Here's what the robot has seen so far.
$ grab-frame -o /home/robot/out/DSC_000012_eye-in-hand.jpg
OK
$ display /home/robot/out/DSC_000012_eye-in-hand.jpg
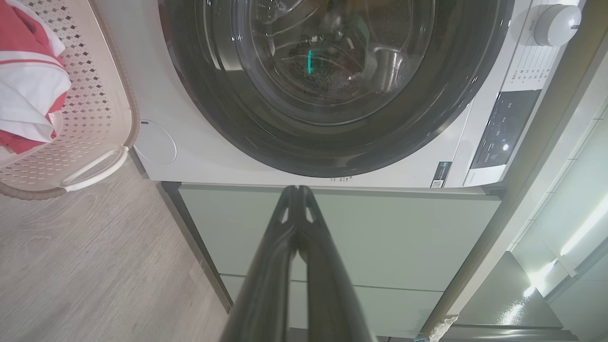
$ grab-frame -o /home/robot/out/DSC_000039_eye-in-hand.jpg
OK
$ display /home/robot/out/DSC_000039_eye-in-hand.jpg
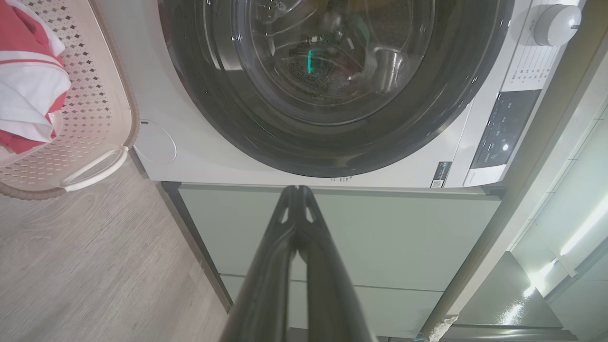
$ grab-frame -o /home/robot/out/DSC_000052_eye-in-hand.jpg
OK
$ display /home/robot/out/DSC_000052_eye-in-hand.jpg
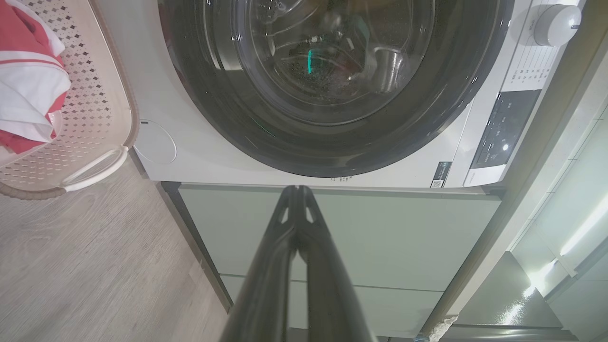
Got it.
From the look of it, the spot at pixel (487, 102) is 40.4 centimeters from the camera.
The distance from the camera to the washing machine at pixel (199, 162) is 55.5 centimeters.
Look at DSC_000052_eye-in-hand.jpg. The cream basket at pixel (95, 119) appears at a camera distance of 40.7 centimeters.
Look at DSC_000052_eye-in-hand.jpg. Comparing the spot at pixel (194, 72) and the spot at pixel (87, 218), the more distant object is the spot at pixel (87, 218).
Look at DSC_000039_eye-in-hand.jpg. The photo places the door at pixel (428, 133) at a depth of 40.2 centimeters.
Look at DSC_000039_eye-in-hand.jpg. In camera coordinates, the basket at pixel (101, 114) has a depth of 40.7 centimeters.
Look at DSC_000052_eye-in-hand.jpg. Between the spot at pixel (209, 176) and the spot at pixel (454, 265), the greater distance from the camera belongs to the spot at pixel (454, 265).
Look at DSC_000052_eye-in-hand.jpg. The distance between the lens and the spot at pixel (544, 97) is 41.5 centimeters.
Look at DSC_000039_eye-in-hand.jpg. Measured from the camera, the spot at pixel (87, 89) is 39.2 centimeters away.
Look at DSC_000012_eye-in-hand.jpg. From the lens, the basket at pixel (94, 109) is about 40.6 centimeters away.
